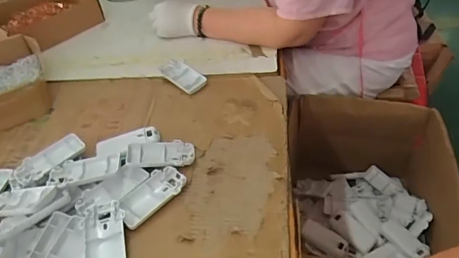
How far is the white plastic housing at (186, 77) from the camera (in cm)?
75.9
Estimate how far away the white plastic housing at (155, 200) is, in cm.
54.7
